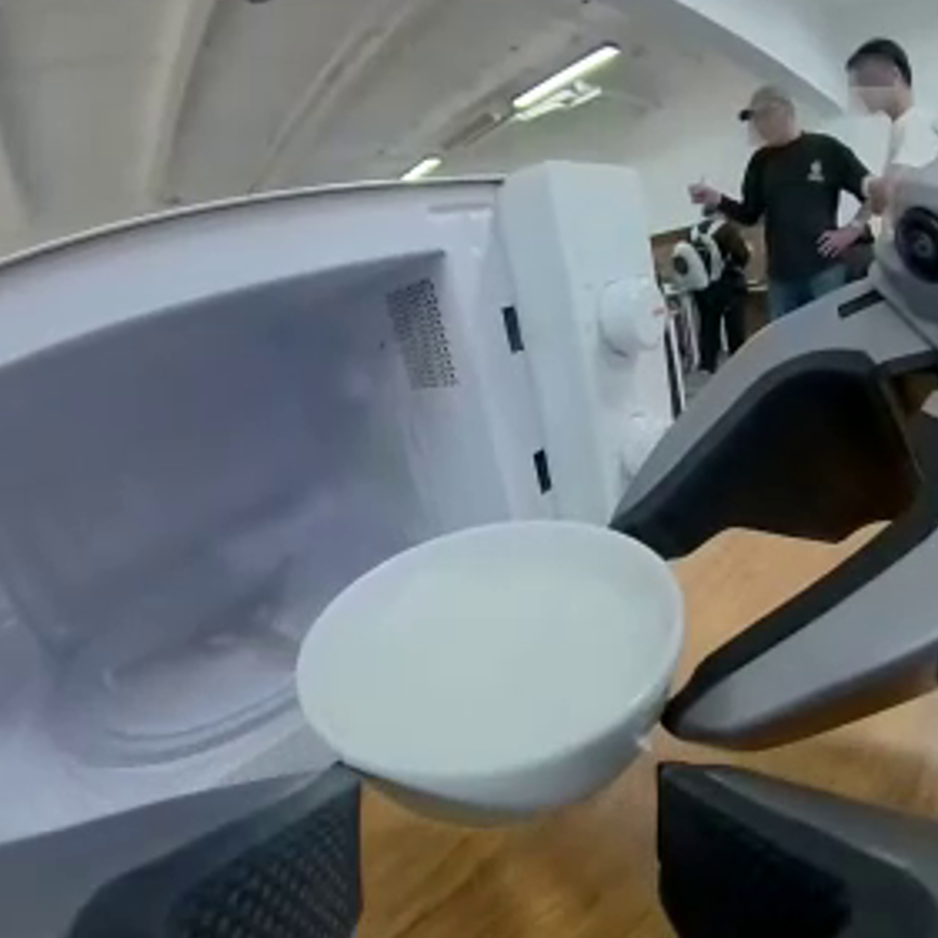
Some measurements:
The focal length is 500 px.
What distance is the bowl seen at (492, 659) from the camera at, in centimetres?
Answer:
11.8
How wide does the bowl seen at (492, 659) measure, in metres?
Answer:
0.086
